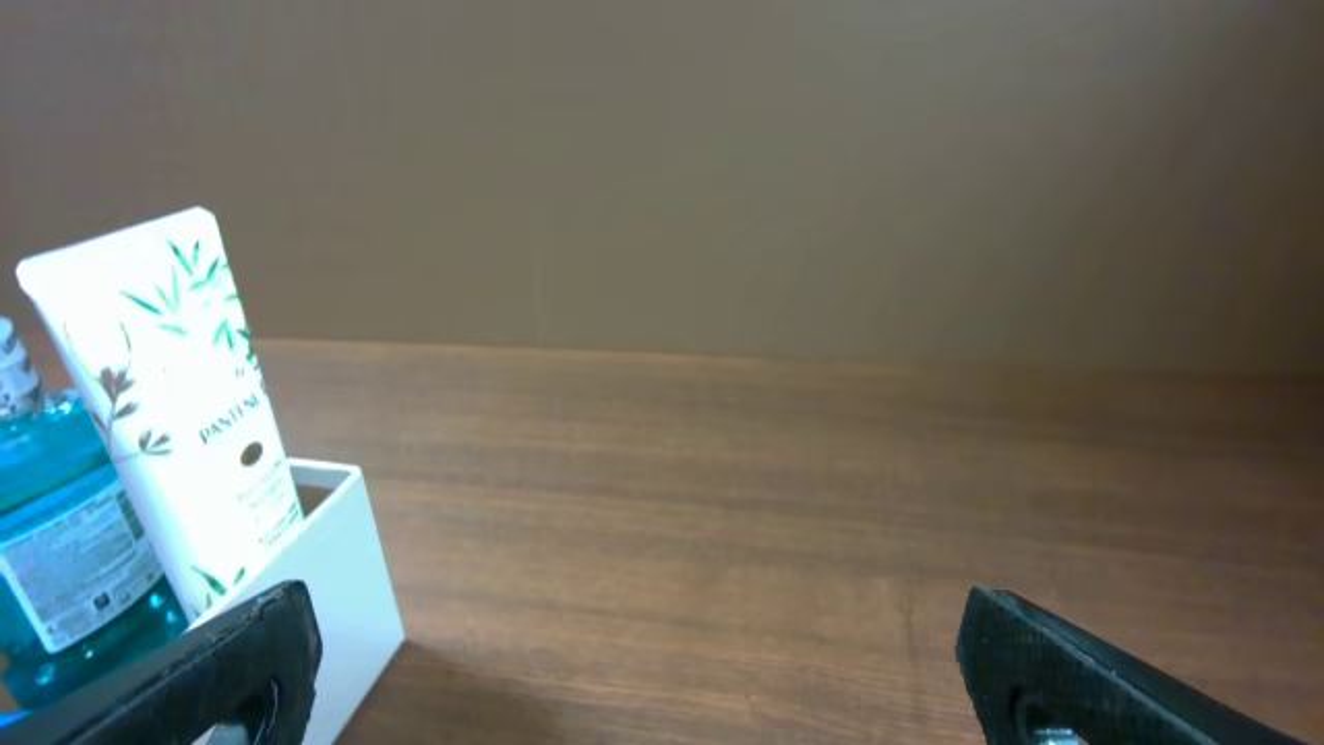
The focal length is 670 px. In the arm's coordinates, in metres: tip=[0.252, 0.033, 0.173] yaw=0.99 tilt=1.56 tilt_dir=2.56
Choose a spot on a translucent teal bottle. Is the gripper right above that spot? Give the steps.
Translucent teal bottle: at (89, 607)
Spot straight below the gripper: below the image
Offset right in the image ~ -0.241 m
Offset up in the image ~ 0.139 m
Image right, in the arm's axes = (cos(yaw), sin(yaw)) = (cos(0.99), sin(0.99)) = (0.549, 0.836)
Image up, in the arm's axes = (-sin(yaw), cos(yaw)) = (-0.836, 0.549)
Move = offset right * image right + offset up * image up = -0.241 * (0.549, 0.836) + 0.139 * (-0.836, 0.549) = (-0.249, -0.125) m
Target = tip + move = (0.252, 0.033) + (-0.249, -0.125) = (0.003, -0.092) m
Distance to move = sqrt((-0.249)**2 + (-0.125)**2) = 0.279 m
Lined up (within 0.02 m)? 0.279 >= 0.02, so no
